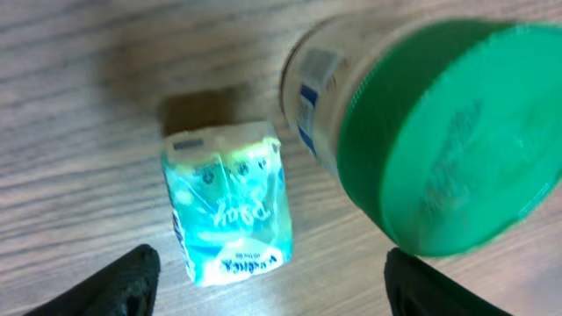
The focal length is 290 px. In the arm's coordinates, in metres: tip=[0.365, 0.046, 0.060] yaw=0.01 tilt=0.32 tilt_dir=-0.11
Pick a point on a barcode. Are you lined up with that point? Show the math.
Barcode: pixel (320, 62)
Spot straight below the gripper: (255, 206)
Gap right in the picture ≈ 0.027 m
Gap up in the picture ≈ 0.058 m
Picture right, in the arm's axes = (cos(yaw), sin(yaw)) = (cos(0.01), sin(0.01)) = (1.000, 0.010)
Picture up, in the arm's axes = (-sin(yaw), cos(yaw)) = (-0.010, 1.000)
Move = gap right × picture right + gap up × picture up = 0.027 × (1.000, 0.010) + 0.058 × (-0.010, 1.000) = (0.026, 0.058) m
Goal = tip + move = (0.365, 0.046) + (0.026, 0.058) = (0.391, 0.104) m
Length of the move = √(0.026² + 0.058²) = 0.064 m
Lined up (within 0.02 m)? 0.064 ≥ 0.02, so no
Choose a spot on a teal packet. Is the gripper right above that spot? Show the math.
Teal packet: pixel (221, 161)
Spot straight below the gripper: (255, 206)
Gap right in the picture ≈ -0.012 m
Gap up in the picture ≈ 0.022 m
Picture right, in the arm's axes = (cos(yaw), sin(yaw)) = (cos(0.01), sin(0.01)) = (1.000, 0.010)
Picture up, in the arm's axes = (-sin(yaw), cos(yaw)) = (-0.010, 1.000)
Move = gap right × picture right + gap up × picture up = -0.012 × (1.000, 0.010) + 0.022 × (-0.010, 1.000) = (-0.012, 0.022) m
Goal = tip + move = (0.365, 0.046) + (-0.012, 0.022) = (0.353, 0.068) m
Length of the move = √((-0.012)² + 0.022²) = 0.025 m
Lined up (within 0.02 m)? 0.025 ≥ 0.02, so no
